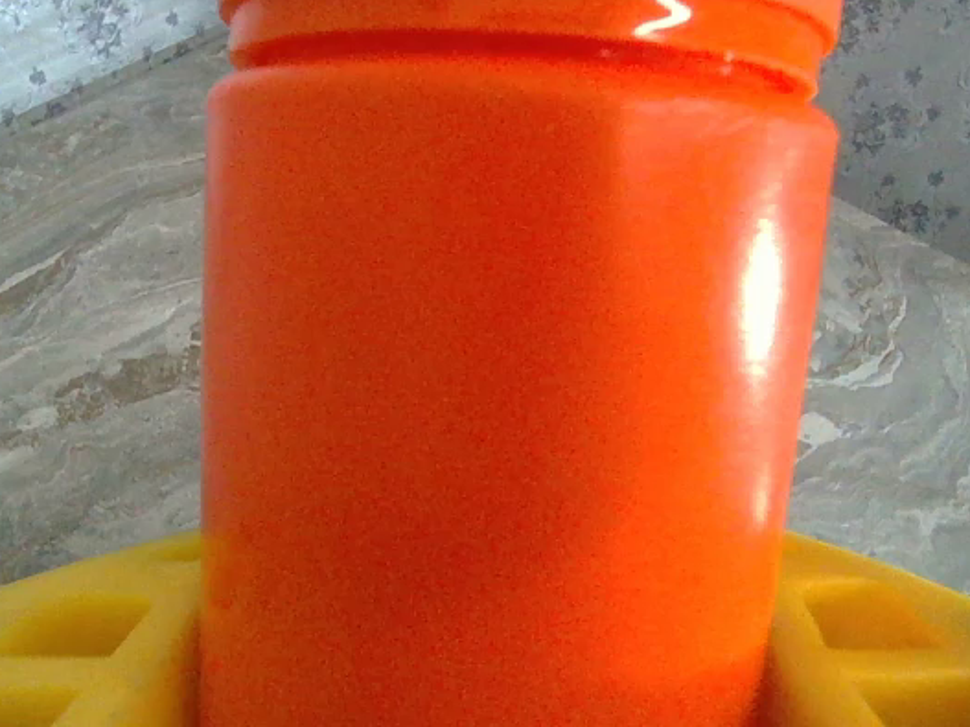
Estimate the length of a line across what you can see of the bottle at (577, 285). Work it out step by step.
True size ~ 5.0 cm
Opposite edges: (205, 280), (818, 289)
Size in pixels = sqrt((818 - 205)**2 + (289 - 280)**2) = 613 px
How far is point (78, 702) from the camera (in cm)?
5.4
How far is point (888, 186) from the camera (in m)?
0.594
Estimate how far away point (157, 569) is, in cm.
7.2
